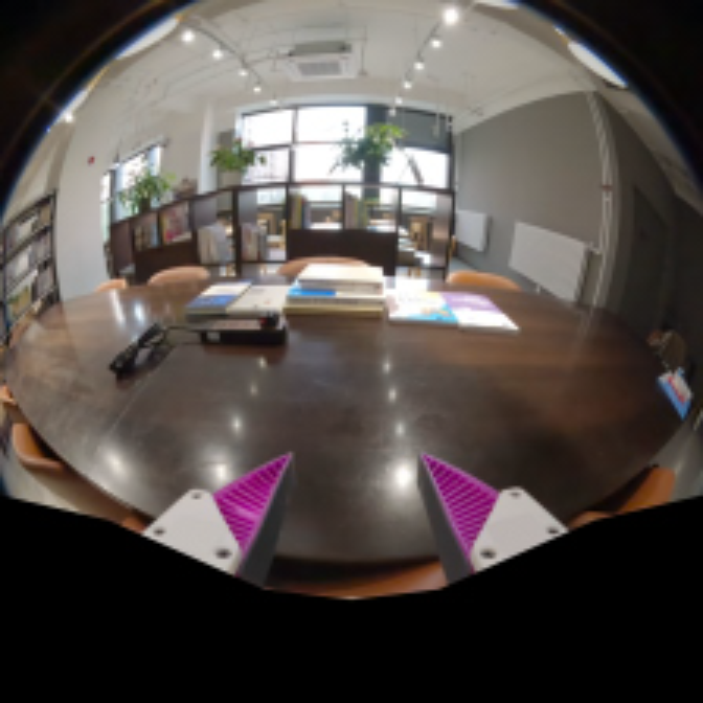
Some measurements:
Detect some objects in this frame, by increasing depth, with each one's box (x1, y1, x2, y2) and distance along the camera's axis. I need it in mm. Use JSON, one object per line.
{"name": "book", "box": [286, 282, 386, 308], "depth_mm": 742}
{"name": "book", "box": [298, 264, 386, 295], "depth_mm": 746}
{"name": "book", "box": [282, 301, 383, 317], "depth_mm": 750}
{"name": "book", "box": [185, 282, 251, 314], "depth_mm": 779}
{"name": "book", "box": [443, 292, 518, 333], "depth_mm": 787}
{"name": "book", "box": [229, 286, 289, 317], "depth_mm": 801}
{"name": "book", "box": [386, 289, 458, 326], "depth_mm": 806}
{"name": "brown chair", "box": [276, 257, 367, 276], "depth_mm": 1146}
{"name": "brown chair", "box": [446, 270, 521, 292], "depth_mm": 1165}
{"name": "brown chair", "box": [148, 267, 210, 286], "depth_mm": 1172}
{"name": "green potted plant", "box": [330, 122, 405, 173], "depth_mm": 1500}
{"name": "green potted plant", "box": [210, 138, 267, 179], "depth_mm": 1690}
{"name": "white radiator", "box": [508, 223, 587, 301], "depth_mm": 2435}
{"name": "white radiator", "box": [455, 210, 490, 251], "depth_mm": 4646}

